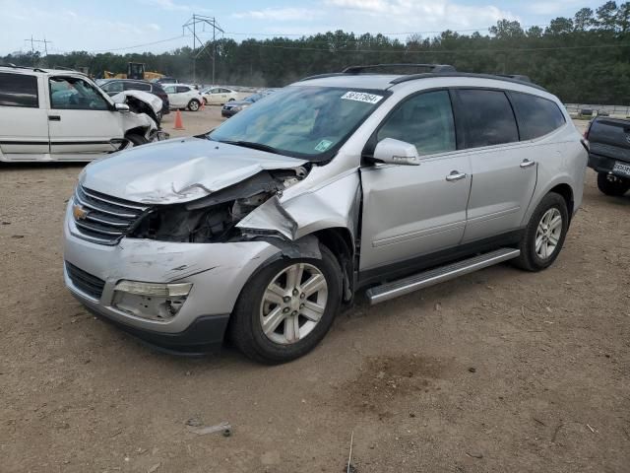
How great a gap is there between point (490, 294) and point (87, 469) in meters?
3.47

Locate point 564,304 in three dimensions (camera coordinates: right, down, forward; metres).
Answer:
(2.13, 0.58, 4.51)

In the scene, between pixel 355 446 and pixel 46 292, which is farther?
pixel 46 292

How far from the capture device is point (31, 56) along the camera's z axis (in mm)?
62094

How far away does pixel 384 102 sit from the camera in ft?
12.1

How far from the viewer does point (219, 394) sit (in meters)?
2.98

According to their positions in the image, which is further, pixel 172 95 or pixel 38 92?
pixel 172 95

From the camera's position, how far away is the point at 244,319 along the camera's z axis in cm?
300

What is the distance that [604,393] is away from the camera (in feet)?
10.5

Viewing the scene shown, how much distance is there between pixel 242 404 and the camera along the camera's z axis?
9.53 ft

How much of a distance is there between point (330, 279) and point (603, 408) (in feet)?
5.74

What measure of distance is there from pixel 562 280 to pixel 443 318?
1711mm

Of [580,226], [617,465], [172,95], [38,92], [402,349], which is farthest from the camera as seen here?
[172,95]

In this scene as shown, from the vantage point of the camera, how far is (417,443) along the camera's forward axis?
2.65 meters

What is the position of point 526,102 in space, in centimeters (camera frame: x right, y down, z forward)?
(194, -122, 484)

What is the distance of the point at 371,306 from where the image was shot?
4.26 metres

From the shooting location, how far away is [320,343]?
3.56 meters

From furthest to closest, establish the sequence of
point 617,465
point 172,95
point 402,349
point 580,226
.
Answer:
point 172,95 → point 580,226 → point 402,349 → point 617,465

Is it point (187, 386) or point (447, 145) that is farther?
point (447, 145)

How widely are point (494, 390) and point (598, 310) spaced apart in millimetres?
1830

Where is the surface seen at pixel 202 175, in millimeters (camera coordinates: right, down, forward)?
(-657, -353, 3078)

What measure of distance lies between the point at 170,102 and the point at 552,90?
184 feet

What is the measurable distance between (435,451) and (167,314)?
157 cm
